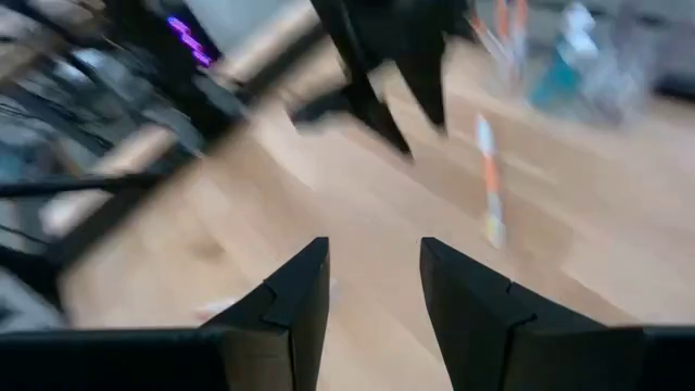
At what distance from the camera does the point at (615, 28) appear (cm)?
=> 35.2cm.
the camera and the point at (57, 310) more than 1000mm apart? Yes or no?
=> No.
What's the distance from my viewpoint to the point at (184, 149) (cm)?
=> 60.7cm.
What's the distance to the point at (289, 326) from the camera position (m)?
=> 0.057m.
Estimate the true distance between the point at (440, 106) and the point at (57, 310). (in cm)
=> 61.4cm.
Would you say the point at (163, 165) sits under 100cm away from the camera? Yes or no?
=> Yes.
